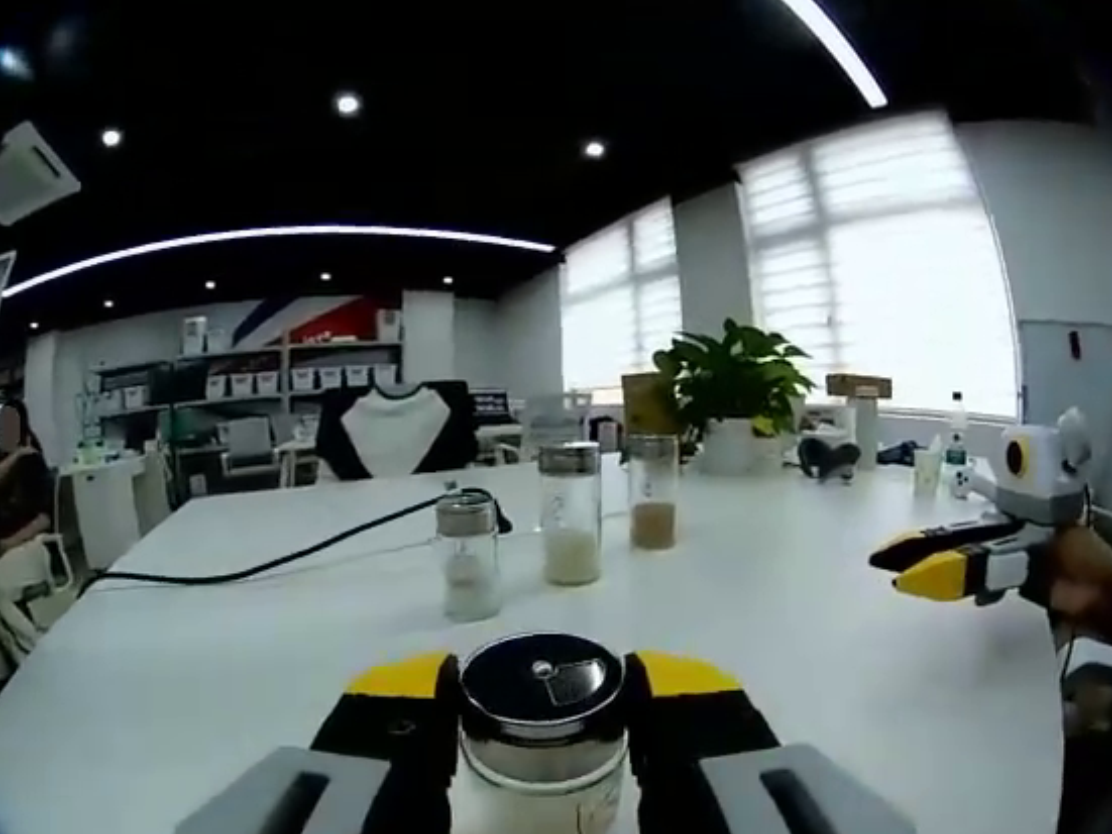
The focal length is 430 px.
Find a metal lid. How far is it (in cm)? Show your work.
Pixel: (566, 457)
Edge pixels: (539, 457), (598, 457)
Size in pixels = 598 - 539 = 59 px
Actual size ~ 5.0 cm
Depth = focal length * actual size / size in pixels = 430 * 5.0 / 59 = 36.4 cm
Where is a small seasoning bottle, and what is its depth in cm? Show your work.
Pixel: (463, 513)
Edge pixels: (441, 558), (497, 553)
Size in pixels = sqrt((497 - 441)**2 + (558 - 553)**2) = 56 px
Actual size ~ 4.2 cm
Depth = focal length * actual size / size in pixels = 430 * 4.2 / 56 = 32.2 cm
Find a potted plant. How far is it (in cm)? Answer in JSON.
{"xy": [737, 386], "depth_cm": 87.3}
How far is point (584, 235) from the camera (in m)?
3.754
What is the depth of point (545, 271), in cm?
450.7
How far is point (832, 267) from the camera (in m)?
1.847
